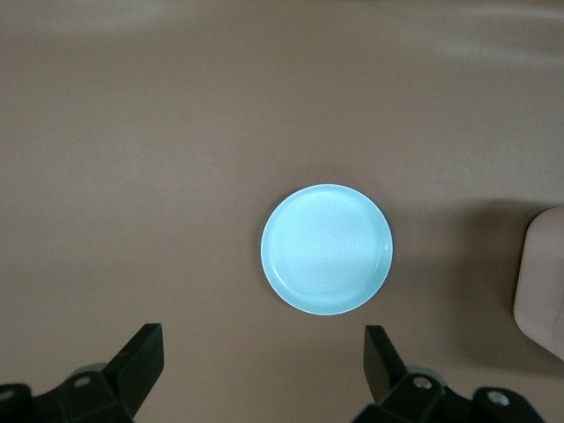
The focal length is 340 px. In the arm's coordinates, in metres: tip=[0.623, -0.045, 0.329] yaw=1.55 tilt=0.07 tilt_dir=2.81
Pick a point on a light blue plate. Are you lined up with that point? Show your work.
Light blue plate: at (326, 247)
Going straight down, the gripper lands at: (273, 254)
Offset right in the image: about 0.077 m
Offset up in the image: about 0.009 m
Image right, in the arm's axes = (cos(yaw), sin(yaw)) = (cos(1.55), sin(1.55)) = (0.021, 1.000)
Image up, in the arm's axes = (-sin(yaw), cos(yaw)) = (-1.000, 0.021)
Move = offset right * image right + offset up * image up = 0.077 * (0.021, 1.000) + 0.009 * (-1.000, 0.021) = (-0.007, 0.077) m
Target = tip + move = (0.623, -0.045) + (-0.007, 0.077) = (0.616, 0.032) m
Length of the move = sqrt((-0.007)^2 + 0.077^2) = 0.077 m
Lined up (within 0.02 m)? 0.077 >= 0.02, so no
